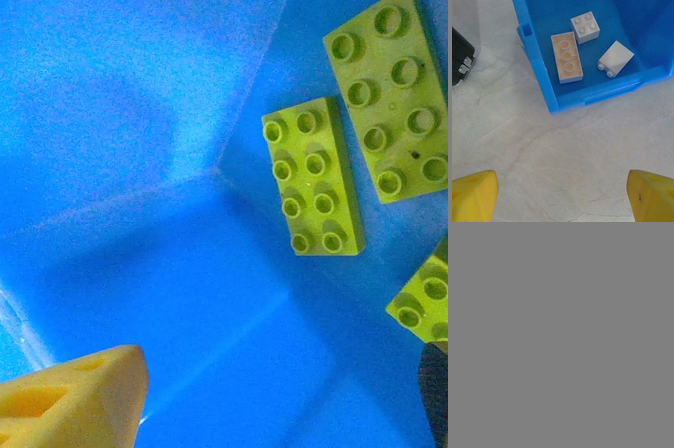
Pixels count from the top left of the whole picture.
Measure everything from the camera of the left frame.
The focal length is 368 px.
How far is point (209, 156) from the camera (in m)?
0.178
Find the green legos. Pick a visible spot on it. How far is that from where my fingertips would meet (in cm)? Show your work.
Where the fingertips would meet: pixel (283, 363), depth ≈ 9.3 cm
Green legos: pixel (313, 177), depth ≈ 15.2 cm
Forward = object depth - fingertip depth = 15.2 - 9.3 = 5.9 cm
Right of the fingertips ≈ 1.4 cm
Down from the fingertips ≈ -5.5 cm
Total distance = √(forward² + right² + down²) = √(5.9² + 1.4² + (-5.5)²) = 8.2 cm
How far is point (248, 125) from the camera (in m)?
0.171
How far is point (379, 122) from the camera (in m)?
0.127
